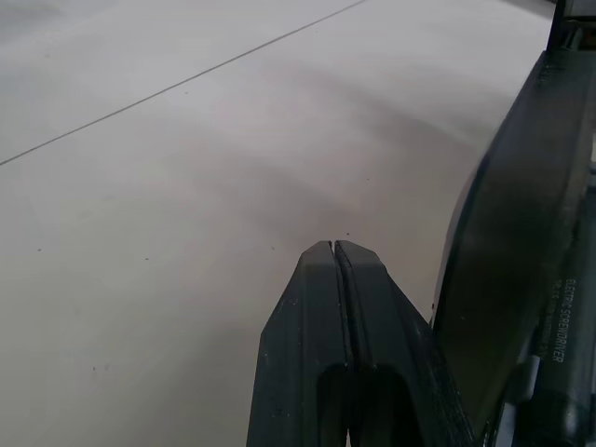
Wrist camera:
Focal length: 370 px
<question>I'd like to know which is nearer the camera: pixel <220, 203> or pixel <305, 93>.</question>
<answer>Pixel <220, 203>.</answer>
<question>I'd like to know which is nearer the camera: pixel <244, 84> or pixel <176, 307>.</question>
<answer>Pixel <176, 307>.</answer>
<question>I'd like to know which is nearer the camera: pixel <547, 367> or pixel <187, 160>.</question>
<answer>Pixel <547, 367>.</answer>
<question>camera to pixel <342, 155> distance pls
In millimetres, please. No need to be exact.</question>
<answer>183 mm.</answer>
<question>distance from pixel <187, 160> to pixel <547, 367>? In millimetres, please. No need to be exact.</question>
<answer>152 mm.</answer>
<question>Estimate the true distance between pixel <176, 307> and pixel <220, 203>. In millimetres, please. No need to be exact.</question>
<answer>48 mm.</answer>
